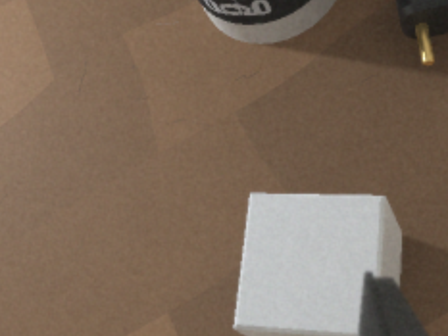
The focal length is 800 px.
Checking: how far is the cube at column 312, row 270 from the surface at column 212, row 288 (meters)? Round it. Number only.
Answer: 0.06
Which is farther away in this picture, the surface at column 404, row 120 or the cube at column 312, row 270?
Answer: surface at column 404, row 120
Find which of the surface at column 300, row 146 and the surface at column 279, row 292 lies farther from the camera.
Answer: surface at column 300, row 146
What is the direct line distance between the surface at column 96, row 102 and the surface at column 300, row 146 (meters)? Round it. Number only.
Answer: 0.09
